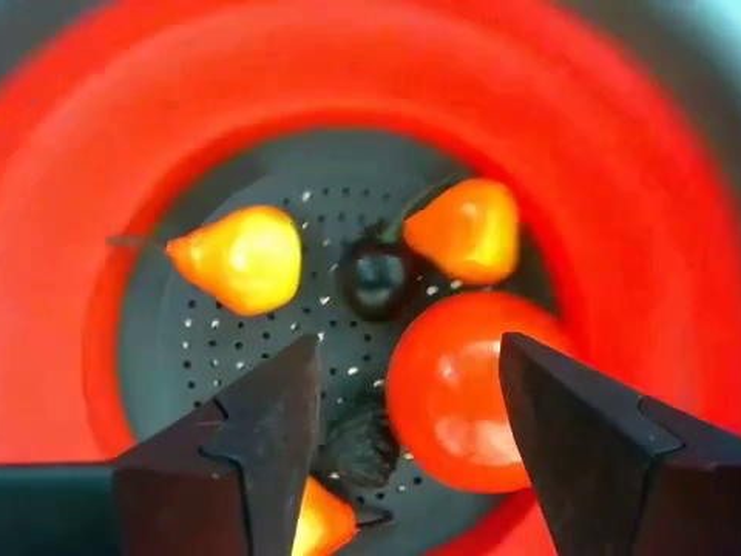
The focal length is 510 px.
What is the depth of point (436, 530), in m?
0.154
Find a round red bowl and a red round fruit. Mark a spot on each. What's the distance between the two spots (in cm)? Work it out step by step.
Round red bowl: pixel (176, 79), depth: about 11.9 cm
Red round fruit: pixel (446, 408), depth: about 12.8 cm
Gap in the image plane: about 10.4 cm
Depth gap = 12.8 - 11.9 = 0.9 cm
Total distance = sqrt(gap in the image plane^2 + depth gap^2) = sqrt(10.4^2 + 0.9^2) = 10.4 cm
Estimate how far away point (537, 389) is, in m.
0.087
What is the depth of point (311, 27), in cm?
11.8
